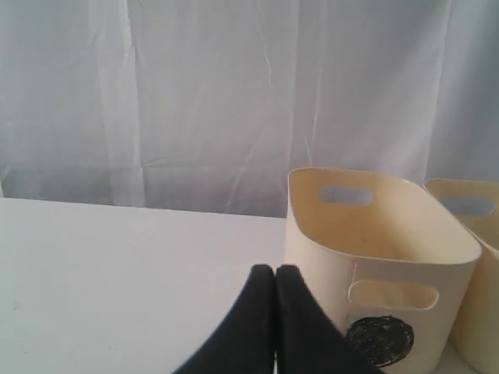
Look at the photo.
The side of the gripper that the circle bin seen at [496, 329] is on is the right.
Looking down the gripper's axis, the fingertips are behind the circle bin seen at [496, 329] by 23.2 centimeters.
